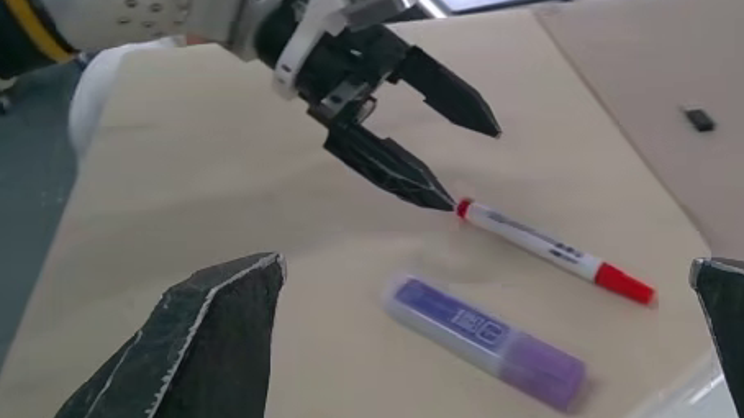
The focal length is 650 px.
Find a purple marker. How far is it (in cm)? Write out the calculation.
Pixel: (544, 372)
Edge pixels: (388, 294), (578, 389)
Span in the image = √((578 - 388)² + (389 - 294)²) = 212 px
Physical span ≈ 10.7 cm
Depth = focal length · physical span / span in the image = 650 · 10.7 / 212 = 32.8 cm
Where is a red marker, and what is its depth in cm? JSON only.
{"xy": [585, 266], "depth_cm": 36.2}
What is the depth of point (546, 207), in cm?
41.8
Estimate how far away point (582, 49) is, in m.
0.590
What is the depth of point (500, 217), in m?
0.392
